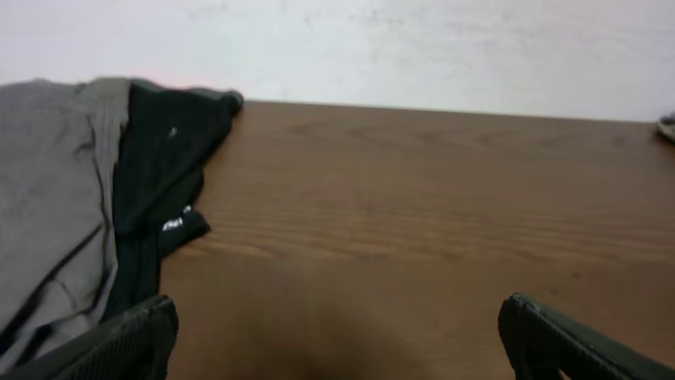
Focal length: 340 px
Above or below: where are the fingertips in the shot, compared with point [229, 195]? Below.
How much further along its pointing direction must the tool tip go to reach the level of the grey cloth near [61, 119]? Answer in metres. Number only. 0.294
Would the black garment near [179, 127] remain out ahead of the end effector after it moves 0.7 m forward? No.
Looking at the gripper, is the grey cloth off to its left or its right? left
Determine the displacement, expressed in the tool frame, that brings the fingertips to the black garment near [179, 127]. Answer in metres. left by 0.208, down by 0.049, forward by 0.362
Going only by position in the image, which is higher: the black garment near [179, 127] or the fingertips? The black garment near [179, 127].
